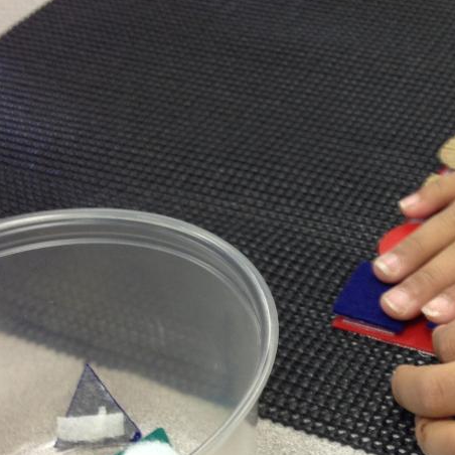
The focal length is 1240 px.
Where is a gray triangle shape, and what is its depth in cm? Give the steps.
Pixel: (95, 406)
Opposite edges: (78, 382), (119, 443)
Size in pixels = sqrt((119 - 78)^2 + (443 - 382)^2) = 73 px
Physical size ≈ 2.6 cm
Distance from the camera = focal length * physical size / size in pixels = 1240 * 2.6 / 73 = 44.2 cm
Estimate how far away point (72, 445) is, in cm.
44.2
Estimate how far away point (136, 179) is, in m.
0.512
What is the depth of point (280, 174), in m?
0.513
